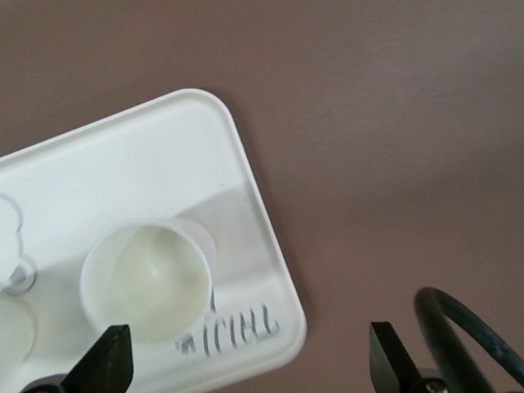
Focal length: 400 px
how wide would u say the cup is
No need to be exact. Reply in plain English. From the image, the width of the cup is estimated at 9 centimeters.
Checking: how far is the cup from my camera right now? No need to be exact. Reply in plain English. The camera depth at the cup is 31 centimeters.
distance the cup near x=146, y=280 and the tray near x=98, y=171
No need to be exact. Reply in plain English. The segment joining the cup and the tray has a length of 9 centimeters.
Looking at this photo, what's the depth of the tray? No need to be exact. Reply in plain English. Along the camera's viewing axis, the tray is 30 centimeters out.
